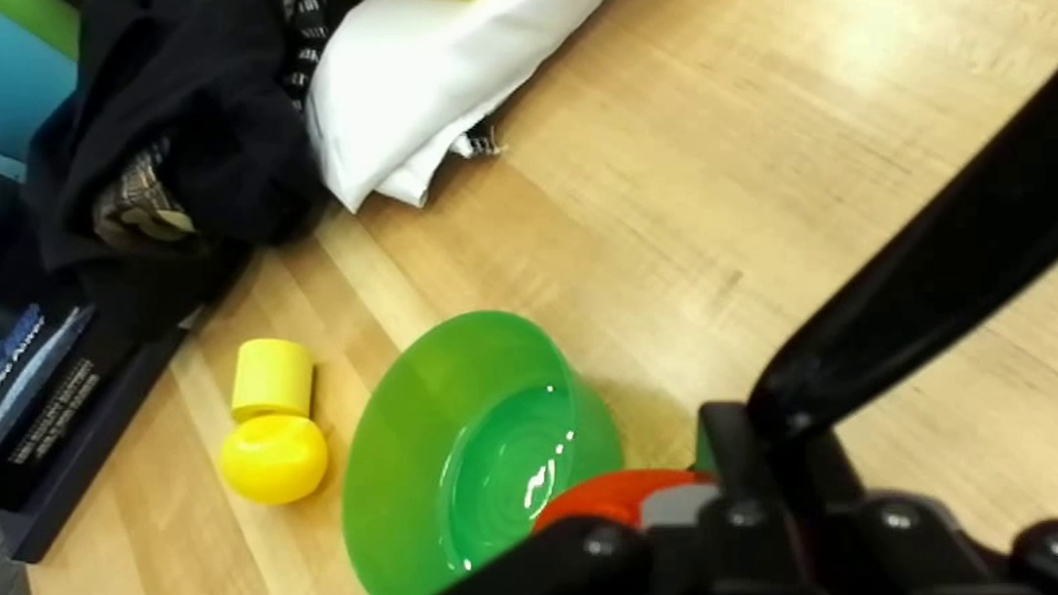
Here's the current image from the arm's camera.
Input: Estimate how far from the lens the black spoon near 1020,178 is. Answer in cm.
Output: 10.1 centimeters
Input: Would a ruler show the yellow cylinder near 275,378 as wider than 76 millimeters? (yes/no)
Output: No
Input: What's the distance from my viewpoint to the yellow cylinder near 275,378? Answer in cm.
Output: 49.1 centimeters
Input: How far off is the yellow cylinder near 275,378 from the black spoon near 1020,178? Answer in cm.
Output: 44.0 centimeters
